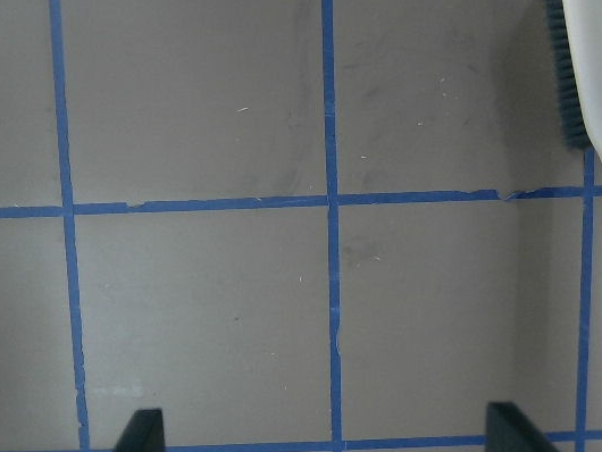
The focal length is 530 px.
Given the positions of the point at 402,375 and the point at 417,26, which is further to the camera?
the point at 402,375

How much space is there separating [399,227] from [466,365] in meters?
0.148

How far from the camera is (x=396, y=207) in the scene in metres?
0.488

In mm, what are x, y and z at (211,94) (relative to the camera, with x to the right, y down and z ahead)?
(-80, -117, 470)

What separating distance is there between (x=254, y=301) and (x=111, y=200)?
0.161 m

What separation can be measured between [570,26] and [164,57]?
0.340 metres

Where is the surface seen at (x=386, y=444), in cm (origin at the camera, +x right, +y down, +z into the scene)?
(8.3, 21.2, 51.3)

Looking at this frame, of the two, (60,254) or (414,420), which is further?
(414,420)

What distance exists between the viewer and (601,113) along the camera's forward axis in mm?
434

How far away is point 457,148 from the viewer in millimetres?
485

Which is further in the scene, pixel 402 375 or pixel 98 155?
pixel 402 375

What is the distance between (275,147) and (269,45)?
8.9 cm

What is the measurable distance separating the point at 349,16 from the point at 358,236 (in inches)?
7.74

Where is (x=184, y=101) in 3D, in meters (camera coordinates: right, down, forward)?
(-0.104, -0.111, 0.469)

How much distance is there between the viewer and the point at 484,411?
20.19 inches

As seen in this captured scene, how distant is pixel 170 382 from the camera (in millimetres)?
496

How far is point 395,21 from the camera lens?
47.0cm

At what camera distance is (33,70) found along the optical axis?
18.12 inches

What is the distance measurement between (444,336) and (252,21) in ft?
1.112

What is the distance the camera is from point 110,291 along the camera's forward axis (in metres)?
0.485

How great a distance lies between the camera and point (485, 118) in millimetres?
483
